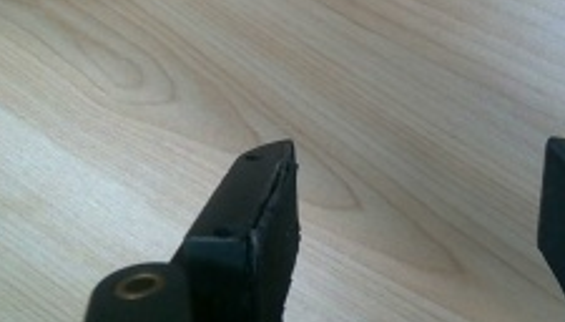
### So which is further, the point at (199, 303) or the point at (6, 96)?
point at (6, 96)

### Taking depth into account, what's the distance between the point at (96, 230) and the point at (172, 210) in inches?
1.1

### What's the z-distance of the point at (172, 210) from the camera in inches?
7.8

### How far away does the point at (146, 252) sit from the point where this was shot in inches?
7.9

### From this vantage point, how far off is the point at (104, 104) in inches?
8.2

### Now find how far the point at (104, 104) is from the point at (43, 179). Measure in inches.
1.3

